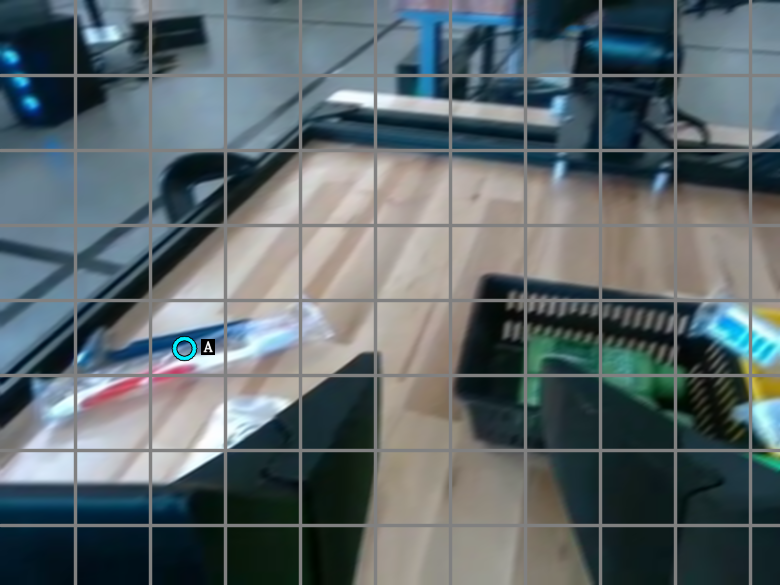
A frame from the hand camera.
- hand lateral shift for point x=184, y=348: left 0.167 m
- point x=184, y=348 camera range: 0.356 m
